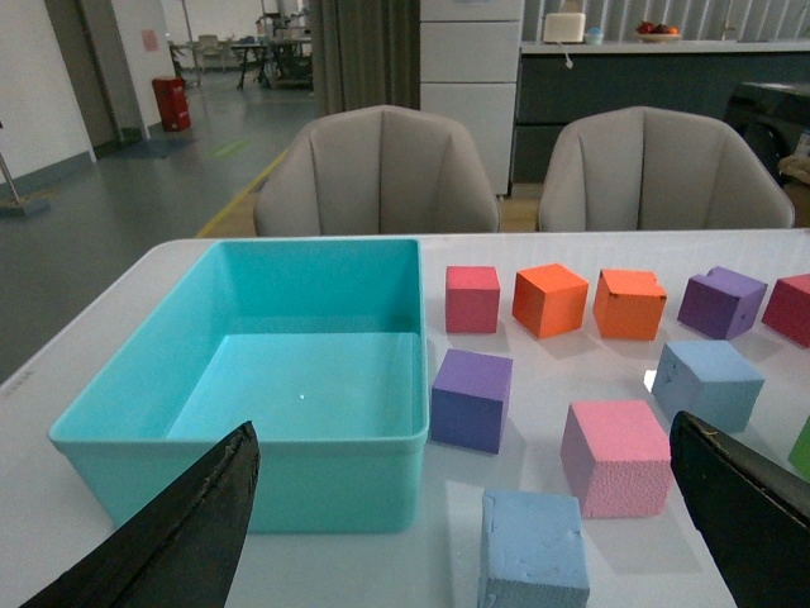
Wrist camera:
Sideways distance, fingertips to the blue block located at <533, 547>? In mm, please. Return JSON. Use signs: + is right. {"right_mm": 65}
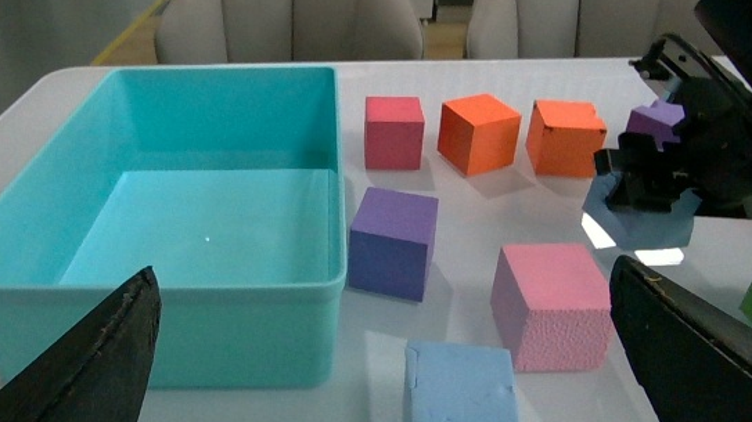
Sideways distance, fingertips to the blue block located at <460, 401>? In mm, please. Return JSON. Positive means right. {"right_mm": 65}
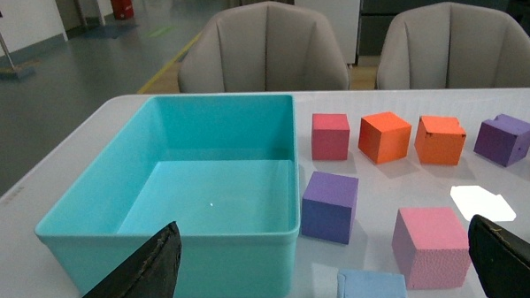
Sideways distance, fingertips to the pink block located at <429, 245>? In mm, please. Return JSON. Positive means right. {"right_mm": 135}
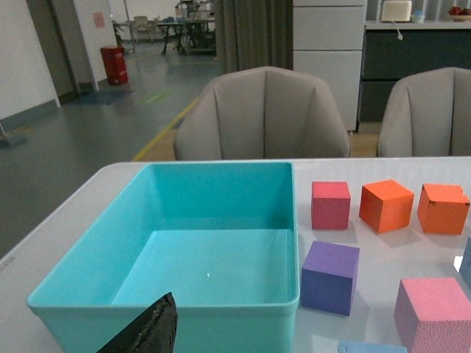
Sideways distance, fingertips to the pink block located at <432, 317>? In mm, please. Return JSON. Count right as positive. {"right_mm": 135}
